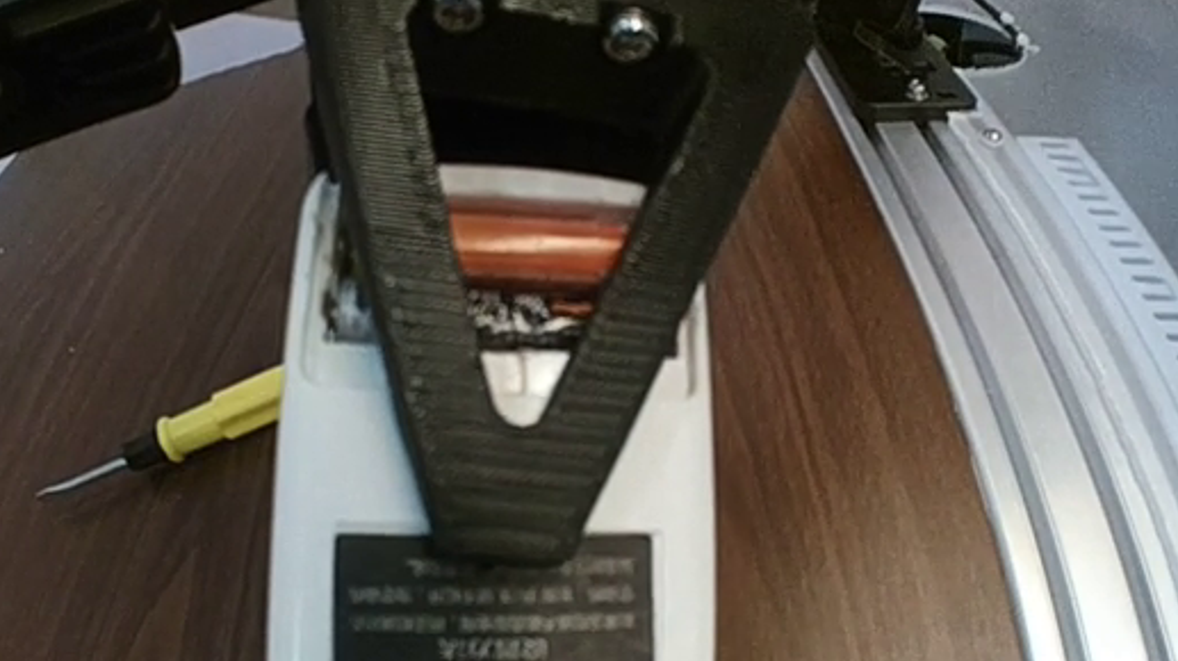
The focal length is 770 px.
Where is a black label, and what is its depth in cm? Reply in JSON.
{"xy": [420, 618], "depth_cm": 8.3}
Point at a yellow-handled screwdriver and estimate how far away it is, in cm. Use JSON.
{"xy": [242, 409], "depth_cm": 28.7}
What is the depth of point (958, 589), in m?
0.19
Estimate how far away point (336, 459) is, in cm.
8.8
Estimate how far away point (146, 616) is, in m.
0.25
